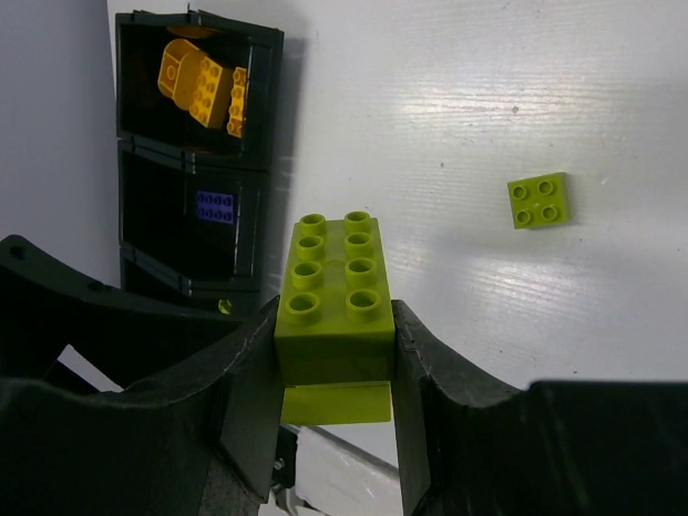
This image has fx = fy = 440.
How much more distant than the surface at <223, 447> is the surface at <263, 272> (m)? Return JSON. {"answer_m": 0.398}
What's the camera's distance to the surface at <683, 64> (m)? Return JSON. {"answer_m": 0.228}
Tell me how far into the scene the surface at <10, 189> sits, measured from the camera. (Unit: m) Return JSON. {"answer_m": 0.571}
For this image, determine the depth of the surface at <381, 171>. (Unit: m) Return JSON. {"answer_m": 0.359}
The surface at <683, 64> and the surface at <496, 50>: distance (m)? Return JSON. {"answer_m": 0.106}
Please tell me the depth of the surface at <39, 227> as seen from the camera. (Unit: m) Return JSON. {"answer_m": 0.603}
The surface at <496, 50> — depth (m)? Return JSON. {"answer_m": 0.286}
